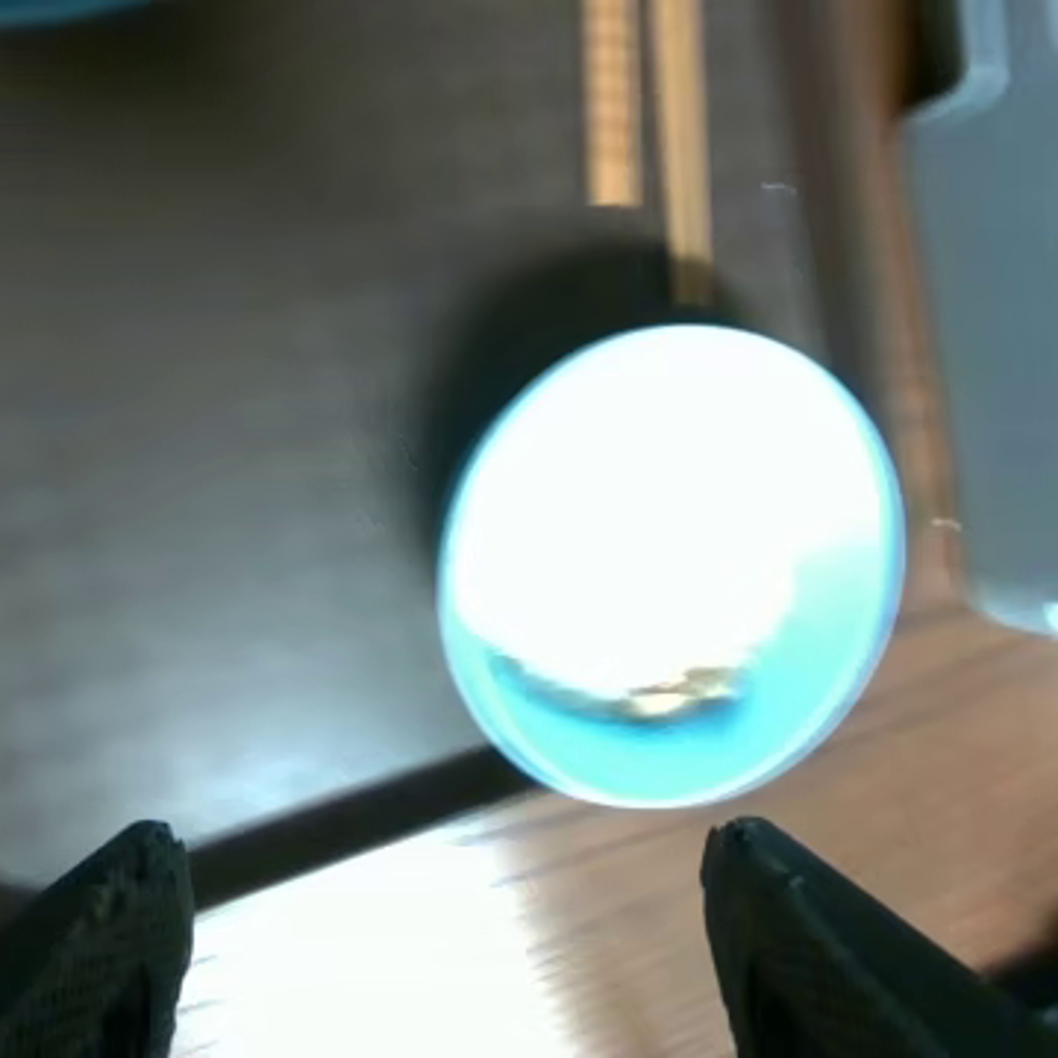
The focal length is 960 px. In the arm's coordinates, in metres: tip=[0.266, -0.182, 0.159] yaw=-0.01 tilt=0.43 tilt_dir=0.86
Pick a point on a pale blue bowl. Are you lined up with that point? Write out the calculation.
Pale blue bowl: at (671, 762)
Going straight down, the gripper lands at: (256, 577)
Error right in the picture ≈ 0.105 m
Error up in the picture ≈ -0.049 m
Picture right, in the arm's axes = (cos(yaw), sin(yaw)) = (cos(-0.01), sin(-0.01)) = (1.000, -0.010)
Picture up, in the arm's axes = (-sin(yaw), cos(yaw)) = (0.010, 1.000)
Move = error right * picture right + error up * picture up = 0.105 * (1.000, -0.010) + (-0.049) * (0.010, 1.000) = (0.105, -0.050) m
Goal = tip + move = (0.266, -0.182) + (0.105, -0.050) = (0.371, -0.232) m
Distance to move = sqrt(0.105^2 + (-0.050)^2) = 0.116 m
Lined up (within 0.02 m)? 0.116 >= 0.02, so no
